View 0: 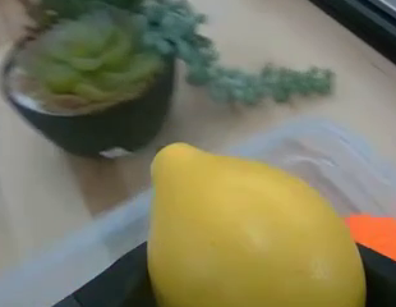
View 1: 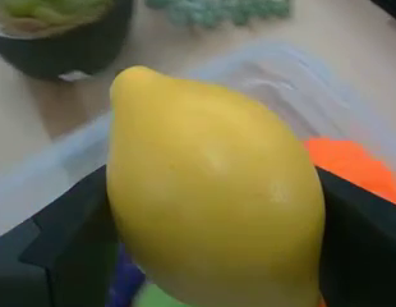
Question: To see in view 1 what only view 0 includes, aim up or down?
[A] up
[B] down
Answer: A

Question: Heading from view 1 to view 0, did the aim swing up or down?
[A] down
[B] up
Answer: B

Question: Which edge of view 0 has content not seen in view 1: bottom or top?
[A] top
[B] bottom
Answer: A

